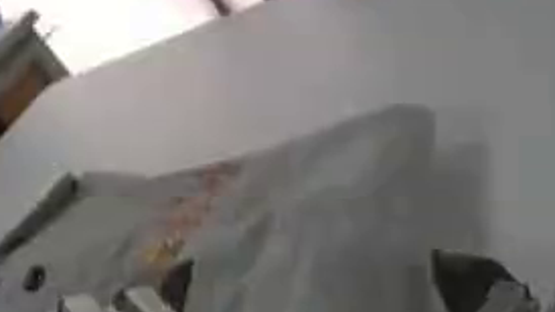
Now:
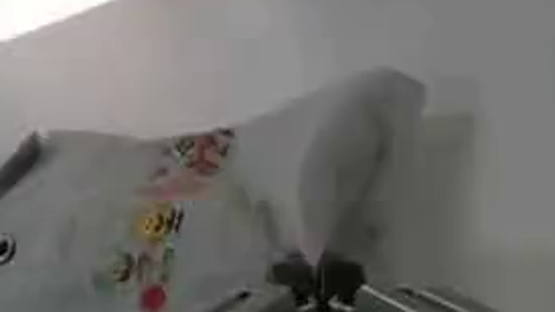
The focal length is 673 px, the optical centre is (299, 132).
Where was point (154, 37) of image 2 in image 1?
[250, 65]
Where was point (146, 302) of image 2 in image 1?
out of view
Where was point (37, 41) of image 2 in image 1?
[121, 70]
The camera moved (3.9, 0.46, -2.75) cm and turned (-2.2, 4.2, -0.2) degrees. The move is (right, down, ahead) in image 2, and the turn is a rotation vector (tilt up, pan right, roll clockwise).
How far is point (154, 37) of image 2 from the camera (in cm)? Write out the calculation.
Same point in image 1: (250, 65)
Lens distortion: small
Without the rotation = (250, 65) rotated by (2.2, -4.2, 0.2) degrees = (200, 38)
Shift in x = 200 - 154 = 46 px
Pixels from centre = 200 - 299 = -99 px
Depth = (focal length * move right - pixels from centre * move ahead) / shift = (673 * 3.9 - (-99) * (-2.75)) / 46 = (2624.7 - 272.25) / 46 = 2352.45 / 46 = 51.1 cm
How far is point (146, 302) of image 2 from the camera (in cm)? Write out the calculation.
Same point in image 1: out of view, so can't triangulate
Depth: about 28.7 cm
